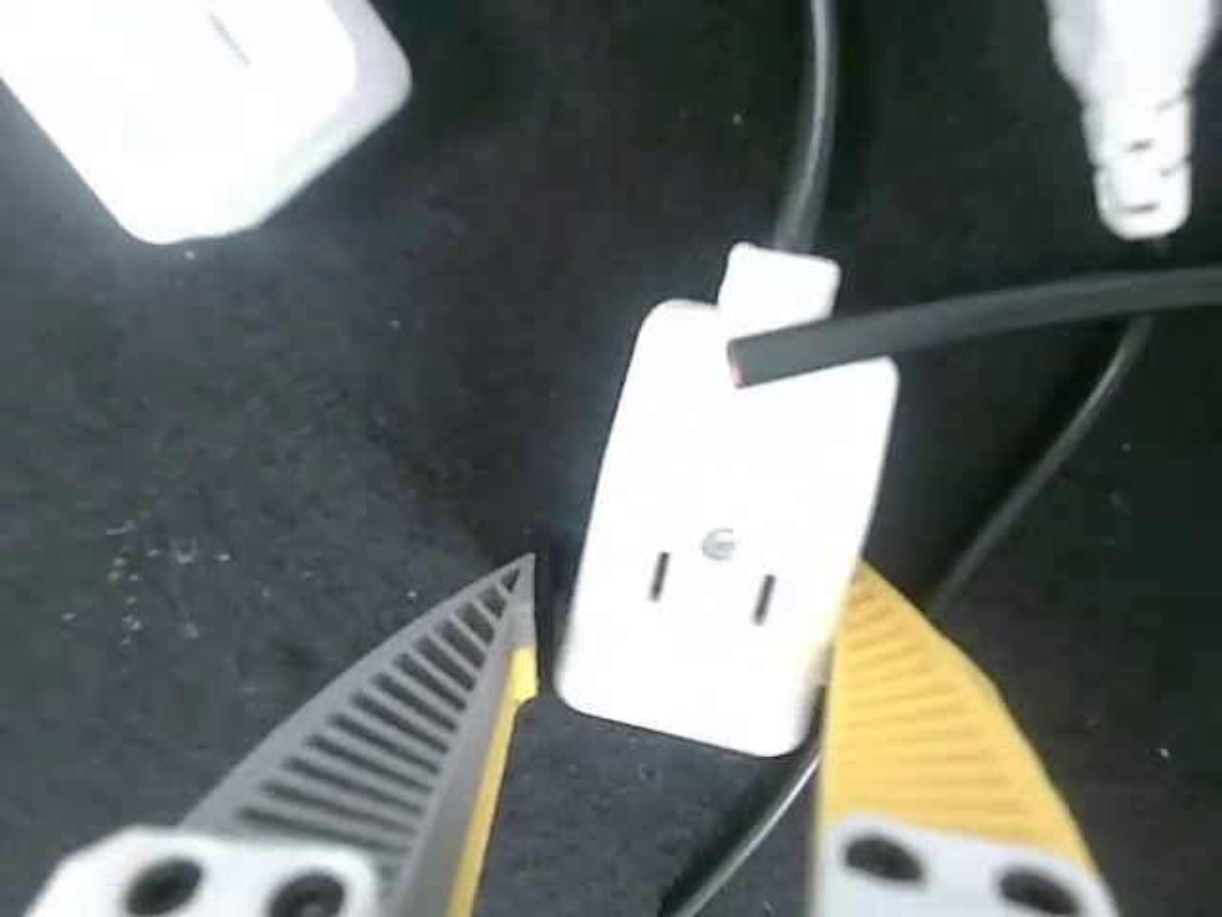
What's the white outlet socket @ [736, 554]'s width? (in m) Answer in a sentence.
The real width of the white outlet socket @ [736, 554] is roughly 0.032m.

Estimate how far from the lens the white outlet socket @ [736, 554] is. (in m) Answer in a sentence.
In camera coordinates, the white outlet socket @ [736, 554] has a depth of 0.102m.

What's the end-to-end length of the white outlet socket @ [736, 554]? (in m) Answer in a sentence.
Physically, the white outlet socket @ [736, 554] is about 0.059m in length.

